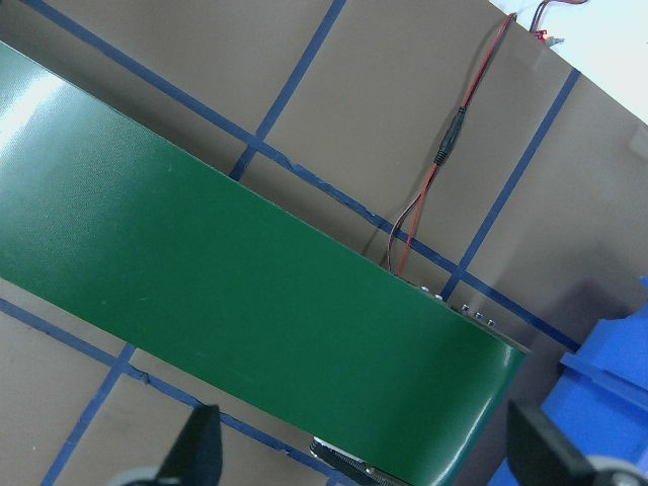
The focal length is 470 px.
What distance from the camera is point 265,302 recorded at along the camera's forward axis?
37.3cm

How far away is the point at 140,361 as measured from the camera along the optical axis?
433 mm

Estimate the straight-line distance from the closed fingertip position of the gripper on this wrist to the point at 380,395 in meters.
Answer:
0.248

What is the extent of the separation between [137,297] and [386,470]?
251 mm

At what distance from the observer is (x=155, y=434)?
0.441 meters

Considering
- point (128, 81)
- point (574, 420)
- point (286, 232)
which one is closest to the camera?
point (286, 232)

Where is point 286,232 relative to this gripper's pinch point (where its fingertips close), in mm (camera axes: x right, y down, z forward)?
(-43, -66, 211)

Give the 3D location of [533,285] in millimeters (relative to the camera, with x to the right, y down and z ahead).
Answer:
(215, 44, 489)

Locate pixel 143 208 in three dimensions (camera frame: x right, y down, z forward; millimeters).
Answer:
(-137, -26, 354)

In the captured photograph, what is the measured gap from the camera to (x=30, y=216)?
341mm

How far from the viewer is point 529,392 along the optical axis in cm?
49.8

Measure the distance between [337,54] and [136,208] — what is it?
230 mm

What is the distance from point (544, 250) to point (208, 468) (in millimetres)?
444

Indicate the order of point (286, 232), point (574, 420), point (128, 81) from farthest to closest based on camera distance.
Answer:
point (574, 420) → point (128, 81) → point (286, 232)

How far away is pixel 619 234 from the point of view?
19.65 inches

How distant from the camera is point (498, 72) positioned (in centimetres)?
46.3

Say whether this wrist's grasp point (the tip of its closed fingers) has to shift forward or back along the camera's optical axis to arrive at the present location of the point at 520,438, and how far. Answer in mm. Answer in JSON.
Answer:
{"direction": "back", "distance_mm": 25}

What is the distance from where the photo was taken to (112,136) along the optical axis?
347 mm

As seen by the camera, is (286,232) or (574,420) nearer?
(286,232)

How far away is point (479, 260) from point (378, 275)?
0.146 metres

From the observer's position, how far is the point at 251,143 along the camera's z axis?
43.2cm

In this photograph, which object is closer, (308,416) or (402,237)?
(308,416)

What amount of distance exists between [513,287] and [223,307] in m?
0.298

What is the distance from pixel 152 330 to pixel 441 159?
302 millimetres

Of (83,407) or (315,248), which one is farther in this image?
(83,407)

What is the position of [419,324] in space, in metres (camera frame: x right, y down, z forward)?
(0.078, 0.068, 0.395)

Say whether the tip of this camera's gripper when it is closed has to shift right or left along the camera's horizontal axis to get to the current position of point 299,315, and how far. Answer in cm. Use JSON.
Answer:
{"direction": "left", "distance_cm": 3.3}
